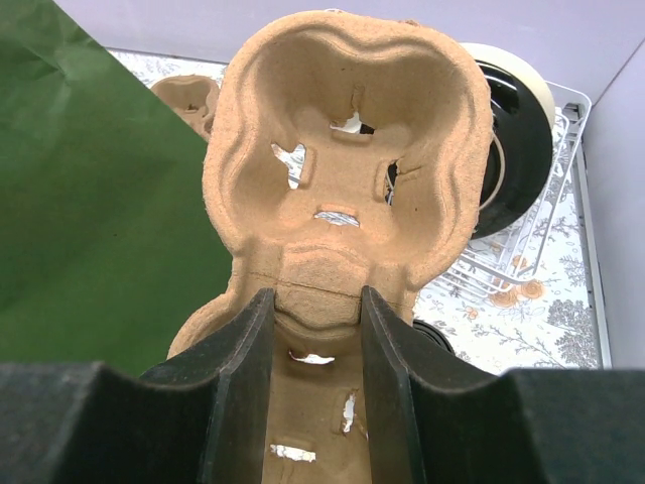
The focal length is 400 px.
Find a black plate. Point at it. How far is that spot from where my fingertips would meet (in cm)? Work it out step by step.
Where the fingertips would meet: at (319, 297), depth ≈ 14.9 cm
Black plate: at (522, 130), depth ≈ 40.9 cm
Ahead = object depth - fingertip depth = 40.9 - 14.9 = 26.0 cm
Right of the fingertips ≈ 20.9 cm
Down from the fingertips ≈ -14.0 cm
Straight-line distance = sqrt(ahead^2 + right^2 + down^2) = sqrt(26.0^2 + 20.9^2 + (-14.0)^2) = 36.2 cm
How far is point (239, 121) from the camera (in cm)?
14.8
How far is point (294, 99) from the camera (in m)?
0.171
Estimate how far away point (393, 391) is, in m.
0.076
